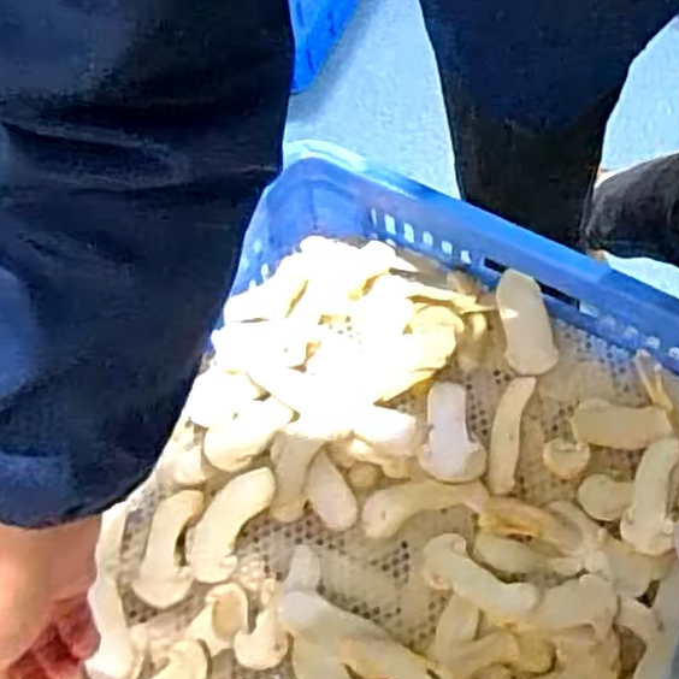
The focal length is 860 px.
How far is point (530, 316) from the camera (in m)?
0.58
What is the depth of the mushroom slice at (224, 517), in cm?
52.8
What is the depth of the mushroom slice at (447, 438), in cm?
55.4
